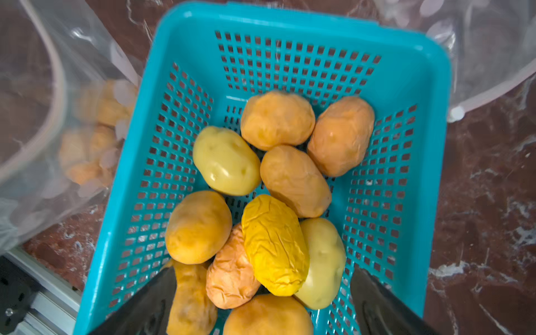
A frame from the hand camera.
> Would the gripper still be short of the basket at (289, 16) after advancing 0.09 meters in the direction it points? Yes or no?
Yes.
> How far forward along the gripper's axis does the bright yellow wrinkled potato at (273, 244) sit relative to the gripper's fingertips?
0.054 meters.
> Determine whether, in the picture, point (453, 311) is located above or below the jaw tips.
Below.
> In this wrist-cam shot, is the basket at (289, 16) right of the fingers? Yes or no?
Yes.
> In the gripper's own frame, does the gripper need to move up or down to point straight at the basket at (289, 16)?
Up.
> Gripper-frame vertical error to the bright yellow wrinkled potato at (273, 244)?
Down 0.038 meters.
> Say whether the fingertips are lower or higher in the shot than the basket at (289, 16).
Lower.
